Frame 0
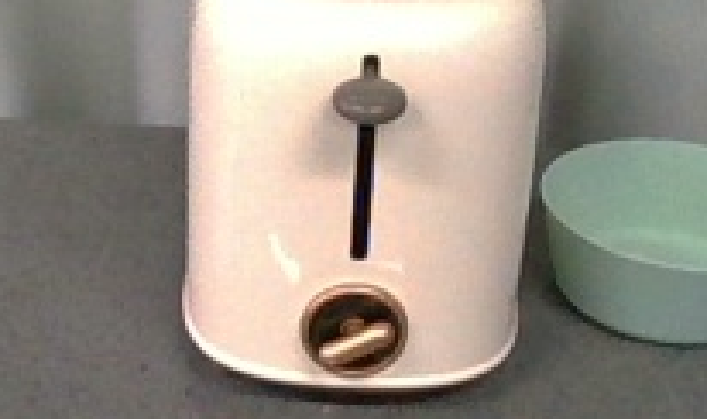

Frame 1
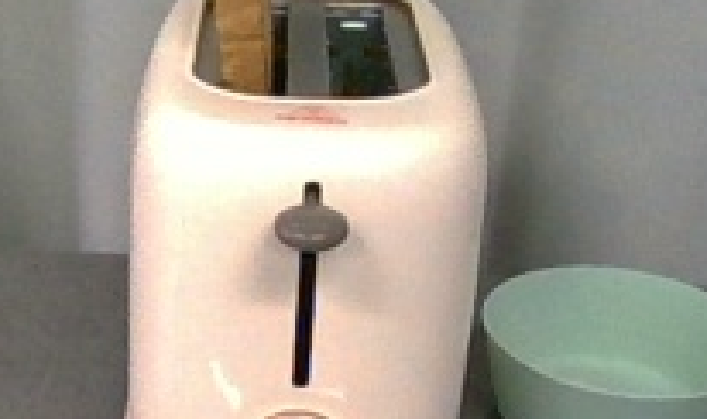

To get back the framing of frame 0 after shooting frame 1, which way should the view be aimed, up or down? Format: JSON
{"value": "down"}
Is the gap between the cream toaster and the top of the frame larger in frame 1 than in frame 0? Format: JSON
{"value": "yes"}
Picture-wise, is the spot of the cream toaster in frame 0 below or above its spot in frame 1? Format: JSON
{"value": "above"}
